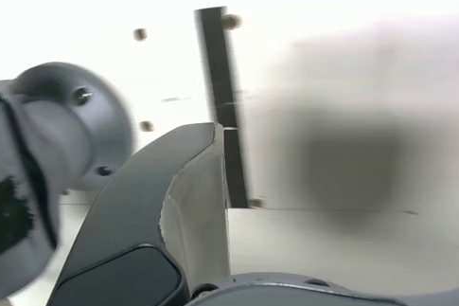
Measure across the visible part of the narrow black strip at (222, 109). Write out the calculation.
Real span ≈ 14.9 cm
Endpoints: (209, 9), (235, 208)
Apparent span = √((235 − 209)² + (208 − 9)²) = 201 px
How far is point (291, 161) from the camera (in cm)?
26.6
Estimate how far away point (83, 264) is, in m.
0.072
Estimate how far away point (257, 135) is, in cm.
26.3
